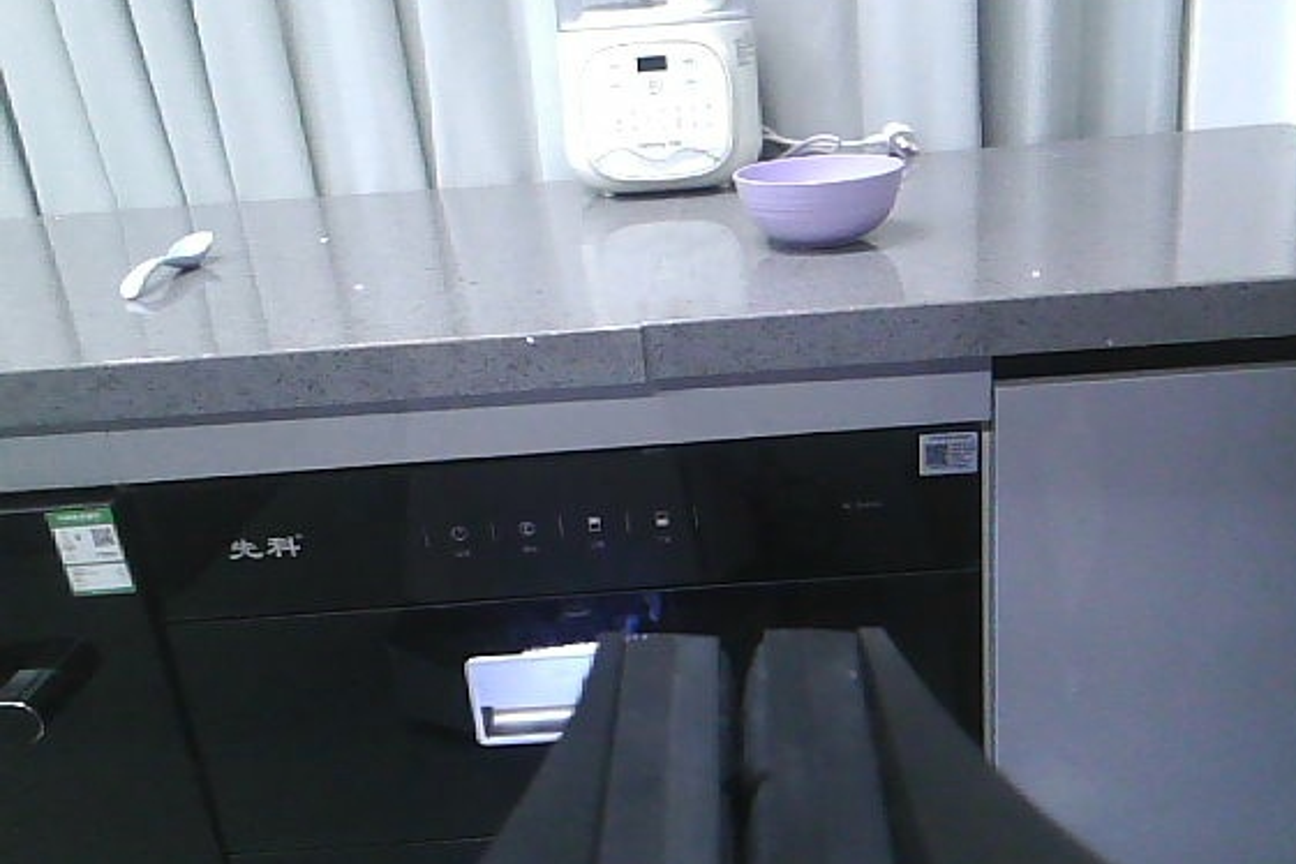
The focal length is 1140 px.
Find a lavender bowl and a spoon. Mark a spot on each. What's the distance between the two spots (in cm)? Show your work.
Lavender bowl: pixel (809, 199), depth ≈ 85.5 cm
Spoon: pixel (188, 250), depth ≈ 100.1 cm
Difference in the image plane ≈ 53.2 cm
Depth difference = 100.1 - 85.5 = 14.6 cm
Straight-line distance = √(difference in the image plane² + depth difference²) = √(53.2² + 14.6²) = 55.2 cm
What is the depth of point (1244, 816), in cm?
87.1
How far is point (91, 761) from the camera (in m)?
0.868
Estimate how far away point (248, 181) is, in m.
1.354
